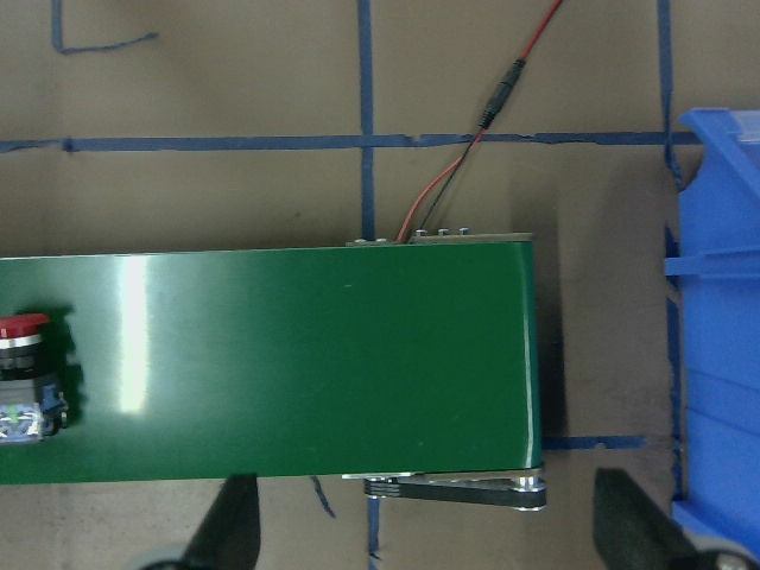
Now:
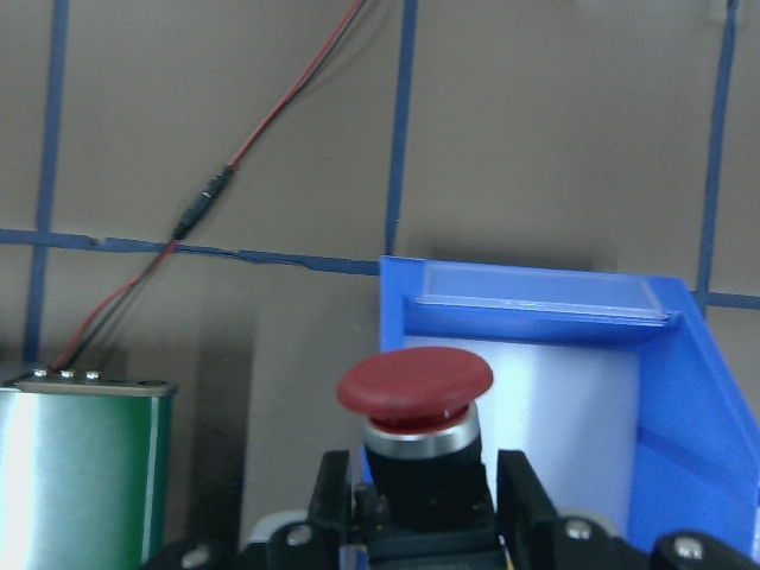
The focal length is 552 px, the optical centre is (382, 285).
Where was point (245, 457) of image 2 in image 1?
[560, 317]
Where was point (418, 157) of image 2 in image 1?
[684, 34]
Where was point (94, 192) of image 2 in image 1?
[407, 97]
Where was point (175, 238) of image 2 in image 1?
[482, 127]
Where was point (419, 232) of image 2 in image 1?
[693, 101]
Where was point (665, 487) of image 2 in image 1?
out of view
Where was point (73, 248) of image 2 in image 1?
[394, 147]
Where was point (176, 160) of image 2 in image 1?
[473, 61]
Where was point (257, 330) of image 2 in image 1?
[558, 203]
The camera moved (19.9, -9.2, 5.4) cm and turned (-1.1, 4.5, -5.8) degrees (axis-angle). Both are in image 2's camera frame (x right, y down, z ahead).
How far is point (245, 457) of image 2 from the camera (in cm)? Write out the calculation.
Same point in image 1: (560, 317)
Lens distortion: small
Without the rotation = (560, 317) rotated by (1.1, -4.5, 5.8) degrees = (510, 321)
Disparity in x = 510 - 245 = 265 px
Pixels from centre = 510 - 382 = 128 px
Depth = (focal length * move right - pixels from centre * move ahead) / disparity = (552 * 19.9 - 128 * 5.4) / 265 = (10984.8 - 691.2) / 265 = 10293.6 / 265 = 38.8 cm
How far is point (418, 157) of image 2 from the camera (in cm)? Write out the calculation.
Same point in image 1: (684, 34)
Lens distortion: small
Without the rotation = (684, 34) rotated by (1.1, -4.5, 5.8) degrees = (655, 60)
Disparity in x = 655 - 418 = 237 px
Pixels from centre = 655 - 382 = 273 px
Depth = (focal length * move right - pixels from centre * move ahead) / disparity = (552 * 19.9 - 273 * 5.4) / 237 = (10984.8 - 1474.2) / 237 = 9510.6 / 237 = 40.1 cm
